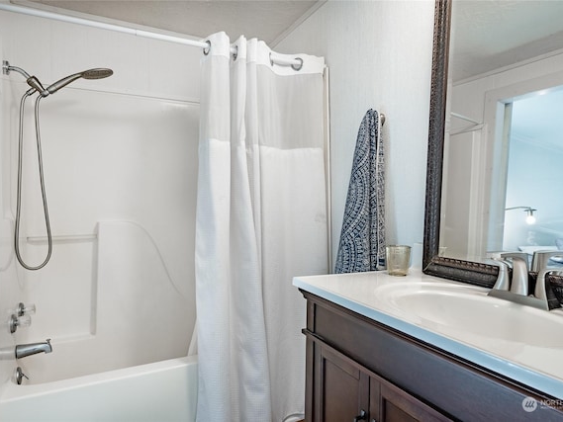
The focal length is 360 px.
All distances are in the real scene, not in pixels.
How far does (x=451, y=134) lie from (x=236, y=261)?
1.02 metres

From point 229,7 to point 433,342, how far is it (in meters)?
2.02

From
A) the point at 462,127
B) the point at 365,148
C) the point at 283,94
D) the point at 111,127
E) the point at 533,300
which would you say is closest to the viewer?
the point at 533,300

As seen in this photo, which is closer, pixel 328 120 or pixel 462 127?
pixel 462 127

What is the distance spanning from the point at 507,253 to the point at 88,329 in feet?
6.79

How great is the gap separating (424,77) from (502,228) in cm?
62

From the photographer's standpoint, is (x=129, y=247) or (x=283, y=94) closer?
(x=283, y=94)

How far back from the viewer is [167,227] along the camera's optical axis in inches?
87.8

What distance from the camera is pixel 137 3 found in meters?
2.01

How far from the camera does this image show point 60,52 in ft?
6.63

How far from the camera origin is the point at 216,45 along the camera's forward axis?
1585 millimetres

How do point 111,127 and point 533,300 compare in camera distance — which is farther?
point 111,127

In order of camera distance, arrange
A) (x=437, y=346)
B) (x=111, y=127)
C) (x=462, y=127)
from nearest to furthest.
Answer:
1. (x=437, y=346)
2. (x=462, y=127)
3. (x=111, y=127)

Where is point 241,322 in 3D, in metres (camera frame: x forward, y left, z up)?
(1.63, 0.18, -0.51)

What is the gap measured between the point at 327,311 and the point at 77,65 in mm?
2013

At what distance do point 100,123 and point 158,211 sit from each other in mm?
608

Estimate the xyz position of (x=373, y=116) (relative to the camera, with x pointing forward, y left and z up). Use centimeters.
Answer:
(146, -38, 39)

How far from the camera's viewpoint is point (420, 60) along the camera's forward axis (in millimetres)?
1350

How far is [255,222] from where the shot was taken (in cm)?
167

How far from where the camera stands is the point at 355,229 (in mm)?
1402

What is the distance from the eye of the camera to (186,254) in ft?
7.46

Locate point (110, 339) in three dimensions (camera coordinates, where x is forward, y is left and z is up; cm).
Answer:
(202, 97, -73)

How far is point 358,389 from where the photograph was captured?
90 cm
